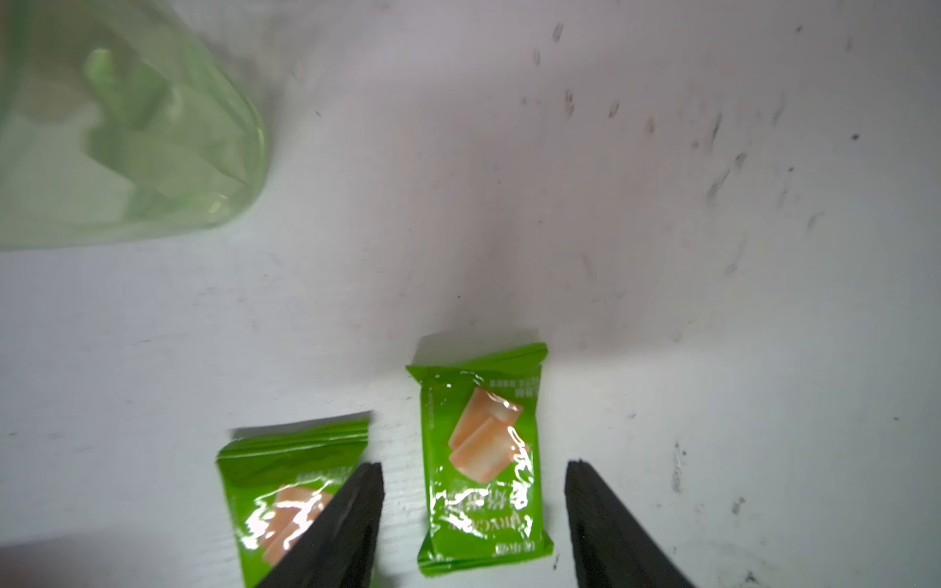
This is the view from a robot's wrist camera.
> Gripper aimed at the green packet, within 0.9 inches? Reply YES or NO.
YES
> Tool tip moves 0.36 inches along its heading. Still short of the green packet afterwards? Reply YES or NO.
YES
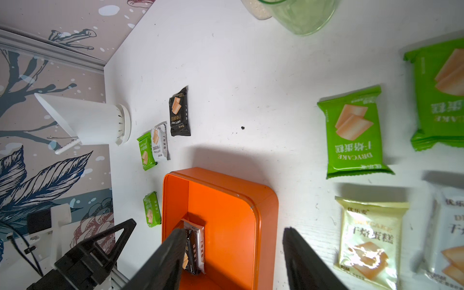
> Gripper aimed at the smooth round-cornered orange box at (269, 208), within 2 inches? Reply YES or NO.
NO
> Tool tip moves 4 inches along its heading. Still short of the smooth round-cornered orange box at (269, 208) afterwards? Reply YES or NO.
NO
